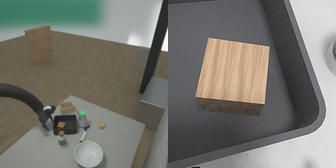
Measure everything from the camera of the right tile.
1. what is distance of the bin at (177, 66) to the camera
6.1 inches.
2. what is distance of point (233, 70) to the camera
4.4 inches.
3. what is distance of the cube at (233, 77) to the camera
4.4 inches.
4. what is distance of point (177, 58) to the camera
6.2 inches.
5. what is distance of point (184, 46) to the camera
6.4 inches.
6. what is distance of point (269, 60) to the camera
6.4 inches.
